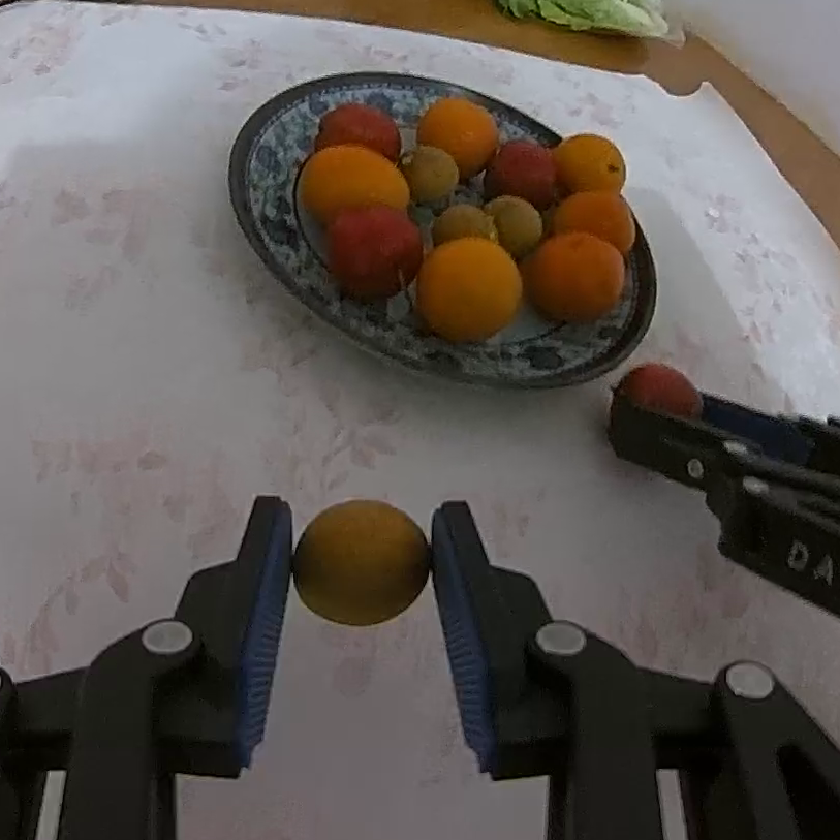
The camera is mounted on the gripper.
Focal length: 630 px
Given that the red apple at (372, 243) won't move, must the blue-patterned plate at (533, 354) go left or right to reach it?
[a] right
[b] left

[b]

What displacement of the orange at (470, 289), in camera-frame left/right, up/down and forward/back, would make it coincide with the red apple at (372, 243)?
[a] left: 3.0 cm, up: 1.5 cm, forward: 0.2 cm
[b] right: 3.0 cm, up: 1.5 cm, forward: 0.2 cm

[a]

In terms of width, is the red apple larger than 5 cm?
[a] Yes
[b] No

[b]

